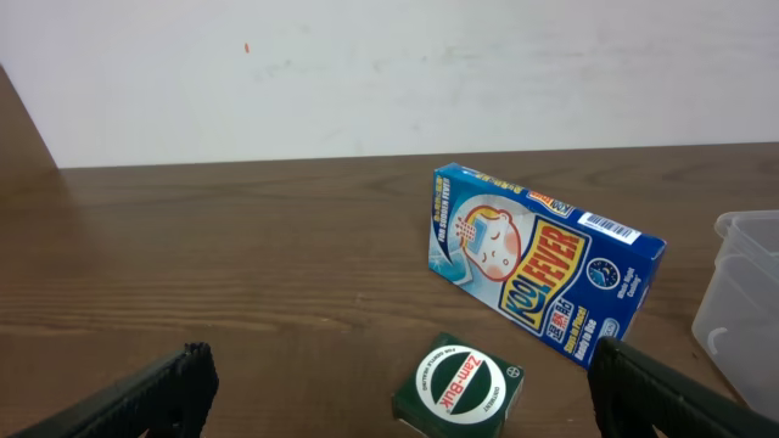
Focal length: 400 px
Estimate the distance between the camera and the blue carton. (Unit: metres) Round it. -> 0.28 meters.
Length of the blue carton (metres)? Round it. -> 0.17 meters.
